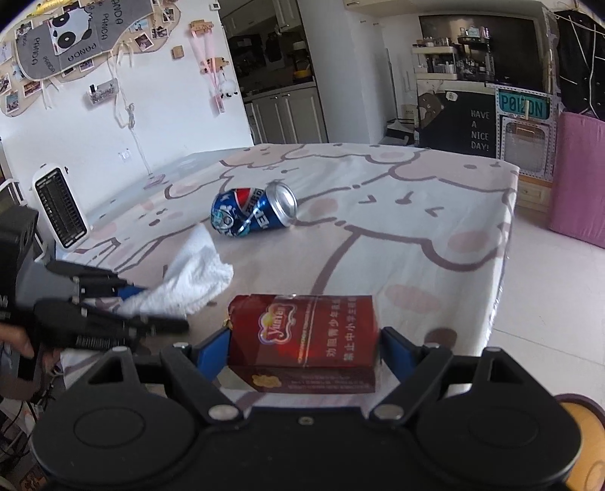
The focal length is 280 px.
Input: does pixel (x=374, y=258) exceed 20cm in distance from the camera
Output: Yep.
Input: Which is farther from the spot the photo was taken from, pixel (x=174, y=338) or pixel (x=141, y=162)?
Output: pixel (x=141, y=162)
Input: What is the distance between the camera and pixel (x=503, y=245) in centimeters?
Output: 23.8
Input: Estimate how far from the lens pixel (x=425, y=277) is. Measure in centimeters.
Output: 23.9
